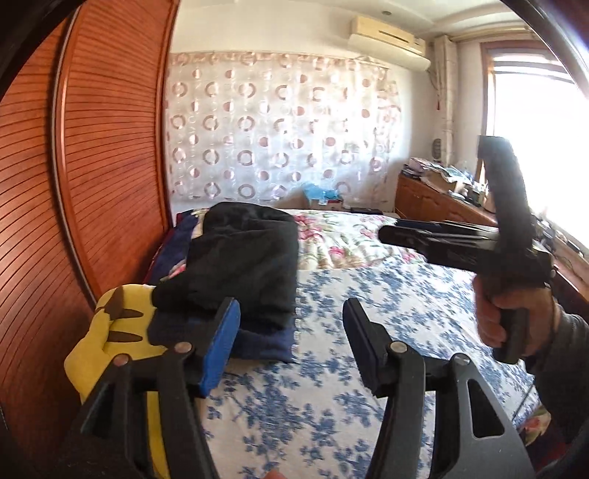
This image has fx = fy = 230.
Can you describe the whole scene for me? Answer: Dark clothing is piled near a yellow item with brown spots, on a white cover with blue flowers. Slatted wooden doors stand on the left, and a curtain with circles hangs at the back below an air conditioner. On the right, a hand holds a black device, and dark gripper parts show at the bottom.
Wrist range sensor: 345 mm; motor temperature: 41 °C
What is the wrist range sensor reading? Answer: The wrist range sensor reads 345 mm.
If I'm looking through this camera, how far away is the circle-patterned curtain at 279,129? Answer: Roughly 1.82 metres.
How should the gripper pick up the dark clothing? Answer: Pinch a fold and lift gently.
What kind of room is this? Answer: It looks like a bedroom.
